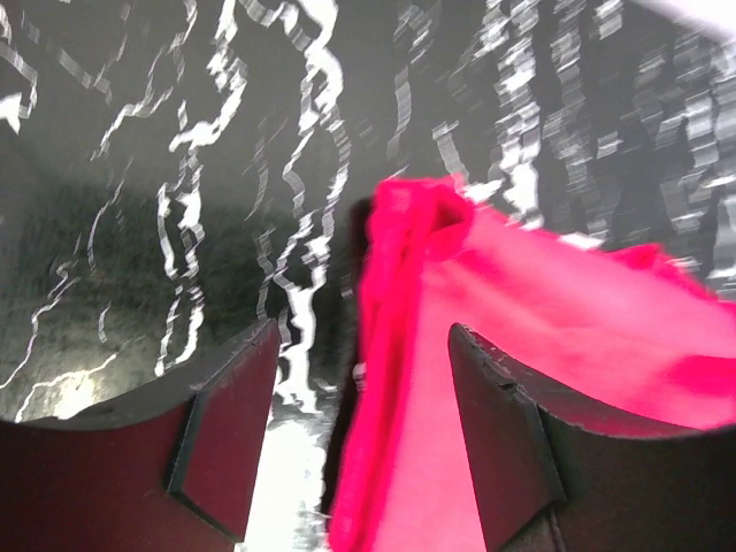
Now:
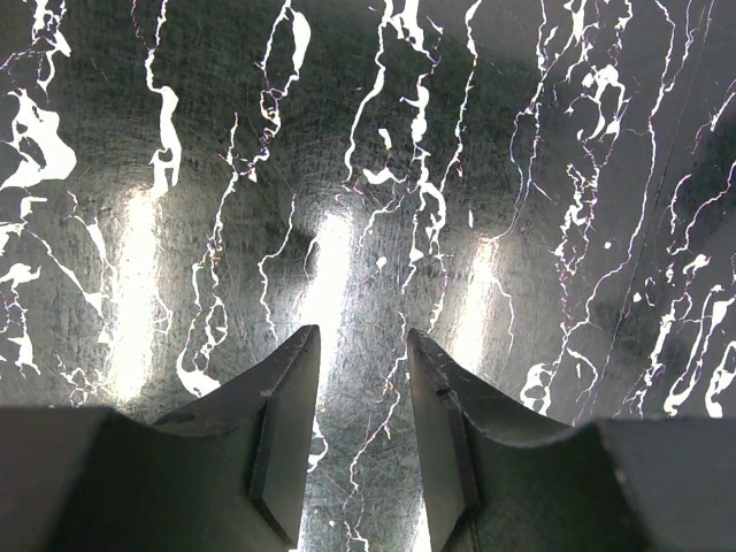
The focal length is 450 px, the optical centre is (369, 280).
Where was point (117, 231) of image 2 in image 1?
out of view
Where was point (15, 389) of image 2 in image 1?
out of view
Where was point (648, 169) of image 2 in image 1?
hidden
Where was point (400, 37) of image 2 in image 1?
[288, 402]
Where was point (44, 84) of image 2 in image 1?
out of view
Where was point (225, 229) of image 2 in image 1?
out of view
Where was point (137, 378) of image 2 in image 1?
out of view
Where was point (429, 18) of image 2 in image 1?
[318, 380]
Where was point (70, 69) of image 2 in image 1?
out of view
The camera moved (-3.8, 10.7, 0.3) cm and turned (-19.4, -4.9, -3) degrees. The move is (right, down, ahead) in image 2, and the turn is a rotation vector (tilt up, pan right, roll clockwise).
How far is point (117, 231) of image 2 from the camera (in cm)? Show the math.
In image 1: out of view, so can't triangulate
Estimated depth ≈ 22.0 cm
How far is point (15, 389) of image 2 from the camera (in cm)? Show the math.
In image 1: out of view, so can't triangulate
Estimated depth ≈ 22.5 cm
